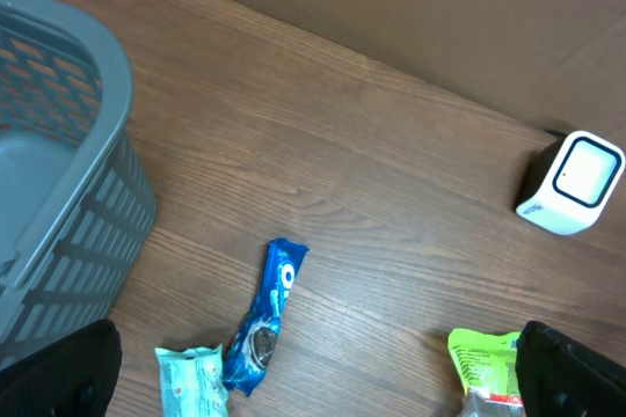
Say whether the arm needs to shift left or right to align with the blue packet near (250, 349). Left, that's it.
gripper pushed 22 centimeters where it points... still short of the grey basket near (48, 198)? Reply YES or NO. NO.
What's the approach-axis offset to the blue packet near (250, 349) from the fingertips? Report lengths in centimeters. 25.0 centimeters more.
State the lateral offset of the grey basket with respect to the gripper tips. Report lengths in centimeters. 15.7 centimeters to the left, more or less.
